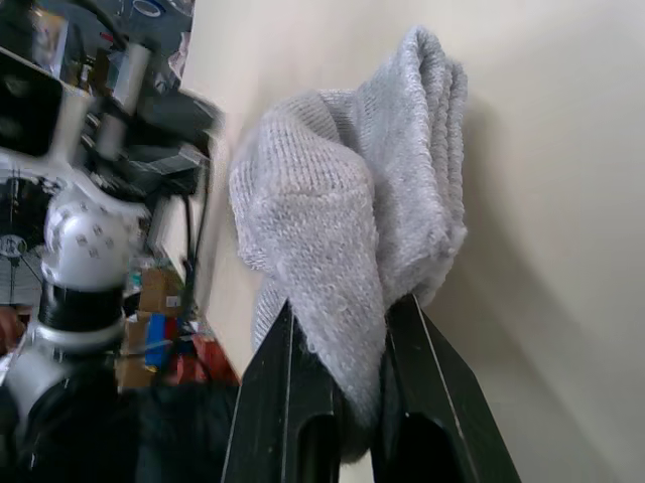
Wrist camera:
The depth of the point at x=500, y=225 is eleven centimetres.
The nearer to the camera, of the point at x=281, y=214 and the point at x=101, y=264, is the point at x=281, y=214.
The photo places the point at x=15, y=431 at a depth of thirty centimetres.
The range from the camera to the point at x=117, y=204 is twenty-eight centimetres.
